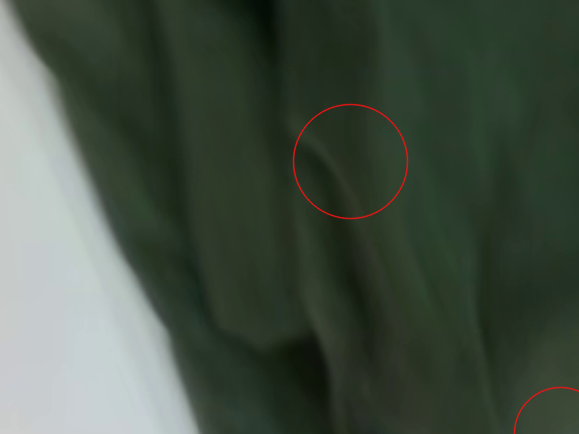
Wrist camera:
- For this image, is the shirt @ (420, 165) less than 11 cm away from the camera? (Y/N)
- N
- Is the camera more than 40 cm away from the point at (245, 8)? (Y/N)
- N
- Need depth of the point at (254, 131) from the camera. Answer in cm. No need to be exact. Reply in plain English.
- The estimated depth of the point at (254, 131) from the camera is 20 cm.
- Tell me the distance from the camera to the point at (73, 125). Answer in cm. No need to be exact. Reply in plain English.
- The point at (73, 125) lies at roughly 19 cm from the camera.
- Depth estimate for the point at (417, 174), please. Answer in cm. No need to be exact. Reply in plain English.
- Measured from the camera, the point at (417, 174) is 22 cm away.
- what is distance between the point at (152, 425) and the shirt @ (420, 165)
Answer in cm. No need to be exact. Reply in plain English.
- The estimated distance from the shirt @ (420, 165) to the point at (152, 425) is 9 cm.
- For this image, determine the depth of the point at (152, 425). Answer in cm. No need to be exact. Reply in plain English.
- Relative to the camera, the point at (152, 425) sits at a depth of 20 cm.
